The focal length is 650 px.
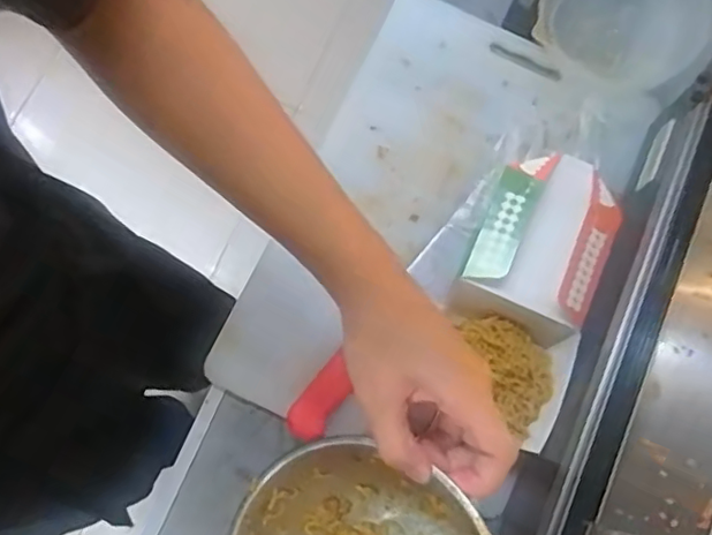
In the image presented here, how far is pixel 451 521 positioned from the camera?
42.7cm

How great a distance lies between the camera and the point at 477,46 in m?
0.681

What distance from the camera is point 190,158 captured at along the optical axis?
40.7 cm

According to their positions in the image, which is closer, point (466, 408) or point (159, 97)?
point (466, 408)

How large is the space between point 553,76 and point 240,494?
0.498m

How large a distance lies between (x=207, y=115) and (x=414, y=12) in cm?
36.9

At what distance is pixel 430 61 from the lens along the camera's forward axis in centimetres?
66.9

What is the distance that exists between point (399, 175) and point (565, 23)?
0.837ft

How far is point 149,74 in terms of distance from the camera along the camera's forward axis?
0.389 metres

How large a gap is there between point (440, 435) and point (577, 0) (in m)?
0.520

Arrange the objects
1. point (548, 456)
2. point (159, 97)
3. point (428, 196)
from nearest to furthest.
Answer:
point (159, 97) < point (548, 456) < point (428, 196)

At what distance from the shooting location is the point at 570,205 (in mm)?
572

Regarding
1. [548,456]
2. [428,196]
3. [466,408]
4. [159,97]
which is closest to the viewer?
[466,408]

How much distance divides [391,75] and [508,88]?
0.114 m

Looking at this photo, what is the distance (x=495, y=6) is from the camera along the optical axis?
69.7 centimetres

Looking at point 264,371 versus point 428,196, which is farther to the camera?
point 428,196

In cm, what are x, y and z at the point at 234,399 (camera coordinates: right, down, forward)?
(-10.7, 11.6, 55.7)

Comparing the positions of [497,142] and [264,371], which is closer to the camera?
[264,371]

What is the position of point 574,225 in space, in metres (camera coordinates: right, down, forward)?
(0.184, -0.034, 0.569)

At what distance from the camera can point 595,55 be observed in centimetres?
70.0

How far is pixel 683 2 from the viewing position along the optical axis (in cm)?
67.7

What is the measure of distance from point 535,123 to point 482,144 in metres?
0.051

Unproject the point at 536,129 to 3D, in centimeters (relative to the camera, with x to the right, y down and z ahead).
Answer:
(16.7, -12.7, 63.4)
